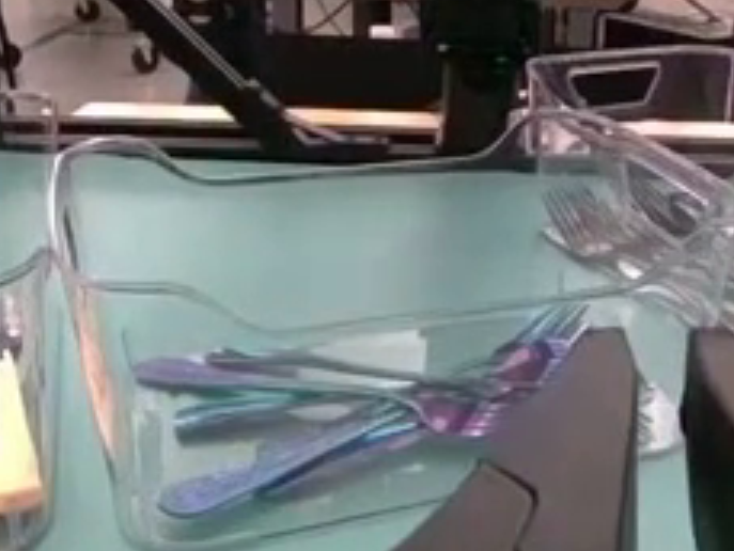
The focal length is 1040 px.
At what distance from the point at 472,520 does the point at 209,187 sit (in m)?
0.682

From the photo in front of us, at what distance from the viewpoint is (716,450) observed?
0.286 feet

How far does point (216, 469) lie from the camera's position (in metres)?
0.424

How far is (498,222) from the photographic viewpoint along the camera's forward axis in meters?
0.672

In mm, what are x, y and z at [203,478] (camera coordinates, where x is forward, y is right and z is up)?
(414, -59, -76)

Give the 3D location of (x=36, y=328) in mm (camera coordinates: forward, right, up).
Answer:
(527, -150, -24)

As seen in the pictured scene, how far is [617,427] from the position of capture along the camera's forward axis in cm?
7.8

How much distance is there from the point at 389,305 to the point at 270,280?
0.240 ft

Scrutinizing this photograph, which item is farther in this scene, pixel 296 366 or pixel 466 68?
pixel 466 68

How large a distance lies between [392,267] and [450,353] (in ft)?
0.367

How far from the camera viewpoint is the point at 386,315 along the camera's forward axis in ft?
1.787

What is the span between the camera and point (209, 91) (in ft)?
2.516

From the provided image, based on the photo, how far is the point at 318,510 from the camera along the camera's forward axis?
39.6 cm

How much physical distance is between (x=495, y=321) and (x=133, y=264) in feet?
0.692

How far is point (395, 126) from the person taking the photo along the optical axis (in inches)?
32.69

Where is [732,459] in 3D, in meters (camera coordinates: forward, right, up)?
(0.082, 0.030, -0.015)

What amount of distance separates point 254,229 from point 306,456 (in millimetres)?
264

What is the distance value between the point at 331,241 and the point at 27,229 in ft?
0.593

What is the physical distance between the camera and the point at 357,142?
2.515 ft
